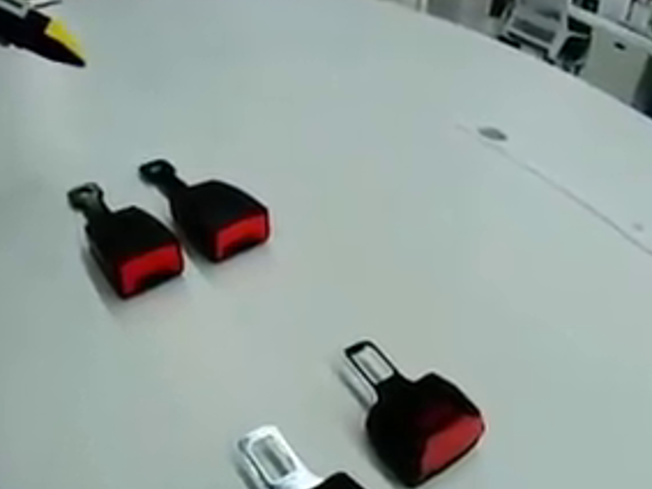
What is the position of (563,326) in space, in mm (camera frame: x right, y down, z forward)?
(193, 59, 359)

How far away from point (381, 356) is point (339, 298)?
60mm

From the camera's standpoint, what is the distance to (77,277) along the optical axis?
0.331 metres

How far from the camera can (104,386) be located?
0.259 m

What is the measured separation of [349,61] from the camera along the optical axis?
0.832 metres

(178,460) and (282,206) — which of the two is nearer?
(178,460)

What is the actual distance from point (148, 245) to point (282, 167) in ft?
0.690

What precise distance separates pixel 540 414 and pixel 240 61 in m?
0.693

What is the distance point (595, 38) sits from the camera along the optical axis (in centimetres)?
262.3

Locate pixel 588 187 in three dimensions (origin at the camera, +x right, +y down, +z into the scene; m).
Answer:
(0.356, -0.089, 0.598)

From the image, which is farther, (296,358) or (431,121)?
(431,121)

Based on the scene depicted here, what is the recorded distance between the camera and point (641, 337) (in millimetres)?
364

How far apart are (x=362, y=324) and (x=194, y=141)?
0.308 meters

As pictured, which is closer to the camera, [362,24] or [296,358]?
[296,358]

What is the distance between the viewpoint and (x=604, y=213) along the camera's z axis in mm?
545

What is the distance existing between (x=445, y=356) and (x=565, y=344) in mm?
109

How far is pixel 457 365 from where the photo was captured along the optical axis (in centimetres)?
31.0

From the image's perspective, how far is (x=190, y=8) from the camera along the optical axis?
1.129 m

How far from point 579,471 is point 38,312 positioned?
0.377 m

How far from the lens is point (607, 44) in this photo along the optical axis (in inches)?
100.91

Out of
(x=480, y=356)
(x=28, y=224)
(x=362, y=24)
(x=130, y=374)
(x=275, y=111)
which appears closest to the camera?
(x=130, y=374)

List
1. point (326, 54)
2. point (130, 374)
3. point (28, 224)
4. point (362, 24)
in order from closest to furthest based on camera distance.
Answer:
1. point (130, 374)
2. point (28, 224)
3. point (326, 54)
4. point (362, 24)

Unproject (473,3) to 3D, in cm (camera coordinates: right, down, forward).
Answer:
(143.7, -239.9, 423.5)
